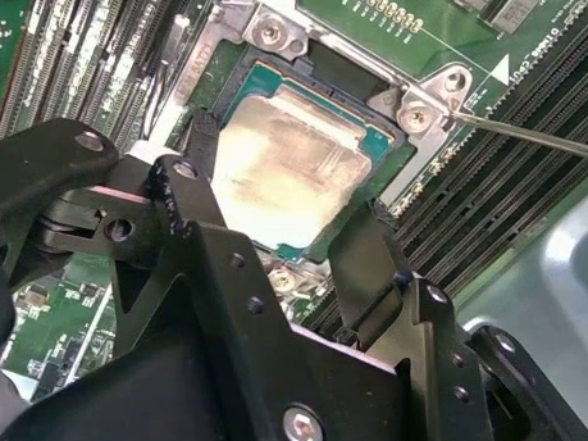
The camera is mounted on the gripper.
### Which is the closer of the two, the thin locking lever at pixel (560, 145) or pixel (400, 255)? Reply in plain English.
Pixel (400, 255).

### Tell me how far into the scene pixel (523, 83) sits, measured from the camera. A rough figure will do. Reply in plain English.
It's about 14 cm away.

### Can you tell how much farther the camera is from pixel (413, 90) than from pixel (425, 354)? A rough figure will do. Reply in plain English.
4 cm.

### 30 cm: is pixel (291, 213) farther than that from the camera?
no

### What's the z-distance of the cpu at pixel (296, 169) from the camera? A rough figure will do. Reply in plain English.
Roughly 15 cm from the viewpoint.

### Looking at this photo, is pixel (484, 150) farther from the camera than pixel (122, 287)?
yes

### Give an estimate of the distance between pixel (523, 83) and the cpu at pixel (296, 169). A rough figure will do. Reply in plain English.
Just about 7 cm.

